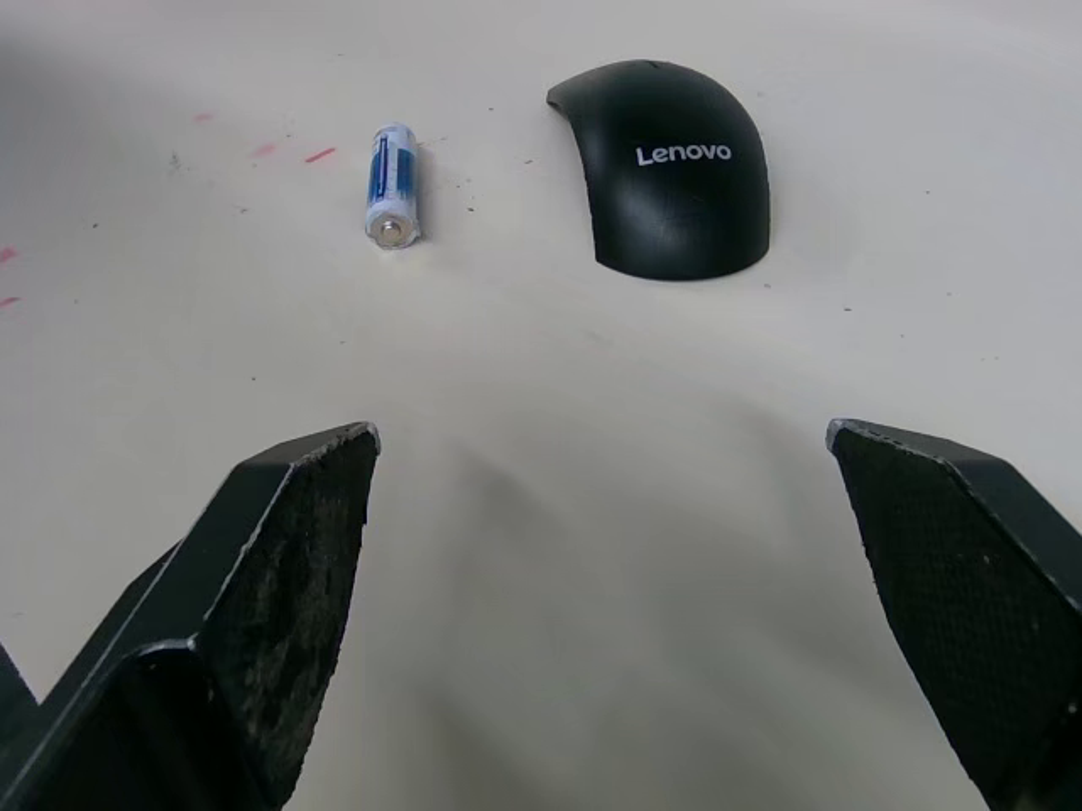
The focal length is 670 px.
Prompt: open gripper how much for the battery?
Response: The true width of the battery is 1.3cm.

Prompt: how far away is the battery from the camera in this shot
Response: The camera's distance to the battery comes out to 18.2cm.

